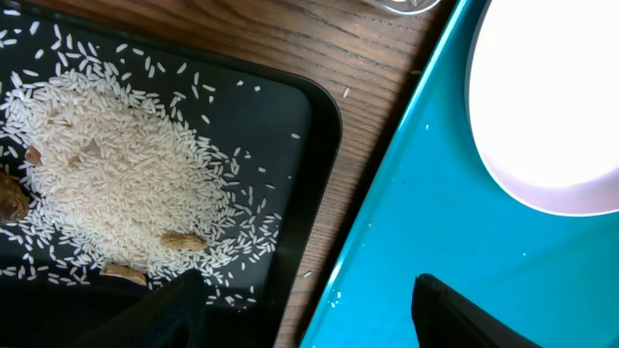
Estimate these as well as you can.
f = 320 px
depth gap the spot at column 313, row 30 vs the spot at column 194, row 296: 78 millimeters
